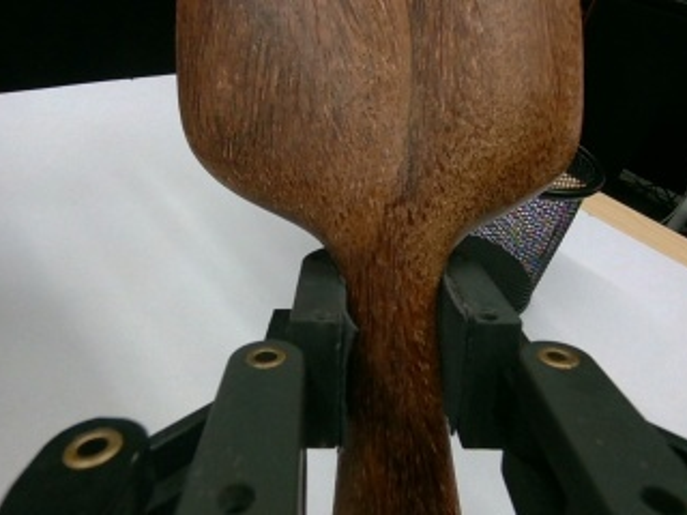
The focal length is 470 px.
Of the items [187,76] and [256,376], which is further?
[187,76]

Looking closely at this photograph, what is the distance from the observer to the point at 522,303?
0.293 metres

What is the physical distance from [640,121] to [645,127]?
27 millimetres

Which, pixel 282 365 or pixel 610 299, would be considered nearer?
pixel 282 365

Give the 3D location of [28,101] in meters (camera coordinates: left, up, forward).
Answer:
(0.280, 0.139, 0.413)

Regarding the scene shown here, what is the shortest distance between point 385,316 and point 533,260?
20.6cm

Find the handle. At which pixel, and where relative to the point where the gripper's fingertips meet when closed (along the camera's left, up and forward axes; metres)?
[393, 428], offset (0.001, -0.022, -0.031)

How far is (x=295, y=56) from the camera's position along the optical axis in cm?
8.7

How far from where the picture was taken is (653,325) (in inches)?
12.08

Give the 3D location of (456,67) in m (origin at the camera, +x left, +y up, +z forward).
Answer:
(-0.021, 0.036, 0.088)

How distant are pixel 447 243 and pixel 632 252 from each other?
1.161 ft

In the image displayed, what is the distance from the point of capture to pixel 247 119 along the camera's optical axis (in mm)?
89

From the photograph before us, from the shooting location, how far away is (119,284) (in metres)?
0.269

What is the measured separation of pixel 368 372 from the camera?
85mm

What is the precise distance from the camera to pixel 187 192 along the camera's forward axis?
13.63 inches

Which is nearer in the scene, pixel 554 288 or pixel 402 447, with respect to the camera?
pixel 402 447

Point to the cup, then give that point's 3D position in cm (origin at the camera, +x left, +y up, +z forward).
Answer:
(537, 230), at (-10.4, 1.4, 24.8)

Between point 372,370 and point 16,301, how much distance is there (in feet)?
0.799

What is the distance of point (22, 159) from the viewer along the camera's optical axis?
13.61 inches
